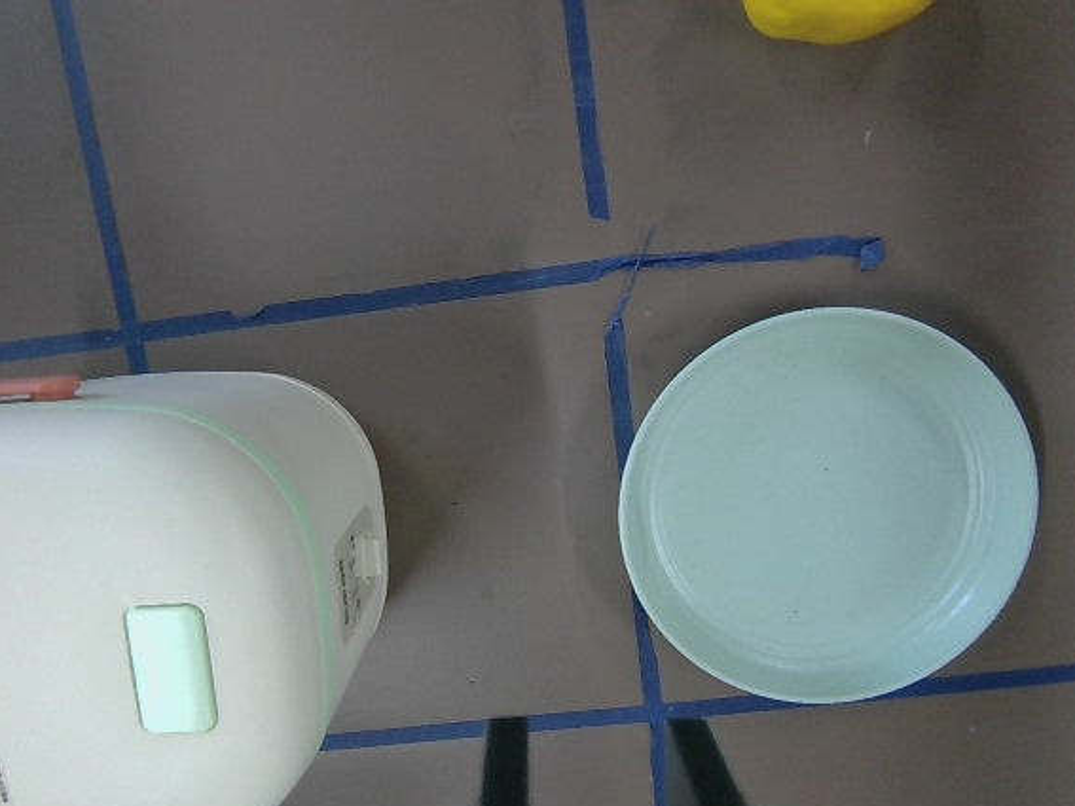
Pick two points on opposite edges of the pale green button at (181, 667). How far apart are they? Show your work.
True span ~ 2.5 cm
Opposite edges: (134, 674), (209, 664)
Span in the image = sqrt((209 - 134)**2 + (674 - 664)**2) = 76 px
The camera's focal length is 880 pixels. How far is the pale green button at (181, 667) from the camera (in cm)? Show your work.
Depth = focal length * true span / span in the image = 880 * 2.5 / 76 = 28.9 cm
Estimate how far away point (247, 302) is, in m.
0.443
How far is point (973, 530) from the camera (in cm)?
43.7
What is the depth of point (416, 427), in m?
0.452
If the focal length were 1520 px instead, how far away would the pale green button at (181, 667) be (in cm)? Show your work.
Depth = focal length * true span / span in the image = 1520 * 2.5 / 76 = 50.0 cm
